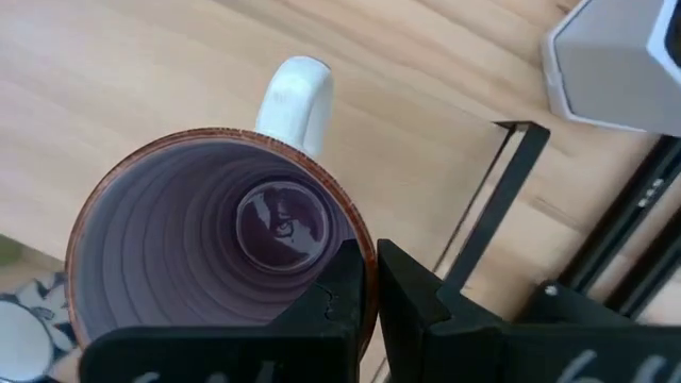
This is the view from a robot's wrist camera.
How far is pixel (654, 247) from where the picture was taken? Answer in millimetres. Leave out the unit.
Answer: 330
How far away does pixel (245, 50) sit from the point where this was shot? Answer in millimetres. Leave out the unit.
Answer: 209
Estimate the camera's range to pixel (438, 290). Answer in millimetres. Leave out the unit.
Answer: 71
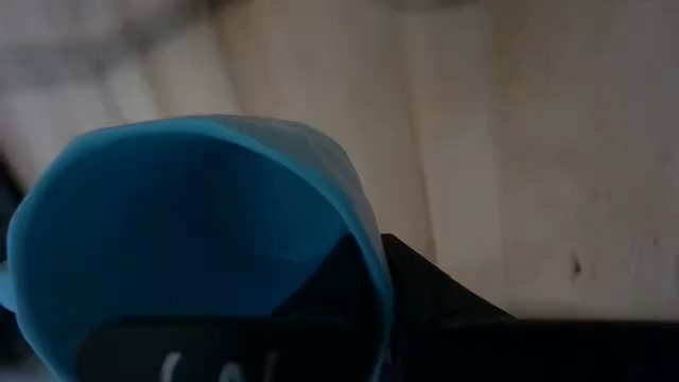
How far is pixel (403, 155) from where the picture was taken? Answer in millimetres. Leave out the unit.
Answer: 239
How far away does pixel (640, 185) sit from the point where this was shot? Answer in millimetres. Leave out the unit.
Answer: 198
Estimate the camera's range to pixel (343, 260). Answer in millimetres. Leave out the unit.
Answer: 85
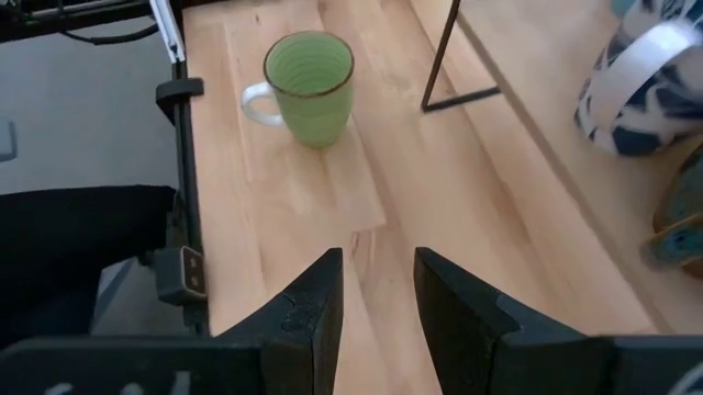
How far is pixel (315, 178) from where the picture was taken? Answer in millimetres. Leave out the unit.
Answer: 414
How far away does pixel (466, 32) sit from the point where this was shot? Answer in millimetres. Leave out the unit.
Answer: 310
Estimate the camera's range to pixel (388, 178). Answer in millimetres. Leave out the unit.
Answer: 411
